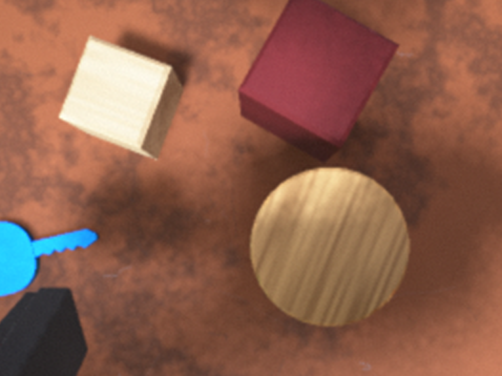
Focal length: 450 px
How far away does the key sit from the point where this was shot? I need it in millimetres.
162 millimetres, roughly.

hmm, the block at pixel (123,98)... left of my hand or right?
Hmm, left.

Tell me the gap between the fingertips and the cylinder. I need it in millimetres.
19 millimetres in a straight line.

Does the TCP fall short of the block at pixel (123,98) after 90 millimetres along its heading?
no

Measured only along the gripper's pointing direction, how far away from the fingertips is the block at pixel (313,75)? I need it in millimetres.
60 millimetres ahead.

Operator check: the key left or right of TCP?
Left, I think.

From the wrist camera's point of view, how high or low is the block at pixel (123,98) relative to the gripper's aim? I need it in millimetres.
I'd say 31 millimetres up.

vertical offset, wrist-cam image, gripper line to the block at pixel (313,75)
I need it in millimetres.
Estimate: 39 millimetres up.

